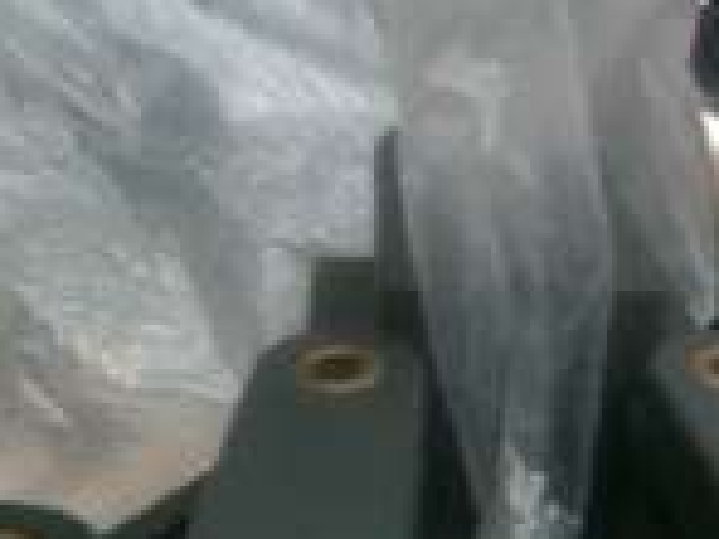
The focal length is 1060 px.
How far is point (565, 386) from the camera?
0.080 m

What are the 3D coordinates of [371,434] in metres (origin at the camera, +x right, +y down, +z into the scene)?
(0.001, 0.010, 0.067)

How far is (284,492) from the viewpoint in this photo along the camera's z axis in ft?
0.204

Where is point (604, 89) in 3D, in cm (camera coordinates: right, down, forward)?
(1.9, -1.4, 8.2)

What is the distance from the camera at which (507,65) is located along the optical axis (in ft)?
0.261

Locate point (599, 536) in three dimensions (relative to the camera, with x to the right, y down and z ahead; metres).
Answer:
(0.018, 0.020, 0.080)

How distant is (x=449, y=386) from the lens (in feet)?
0.264

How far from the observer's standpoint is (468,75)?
0.080 meters

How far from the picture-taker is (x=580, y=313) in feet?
0.261

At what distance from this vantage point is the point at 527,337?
80mm

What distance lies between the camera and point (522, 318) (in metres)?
0.080

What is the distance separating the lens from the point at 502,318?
8.0 centimetres
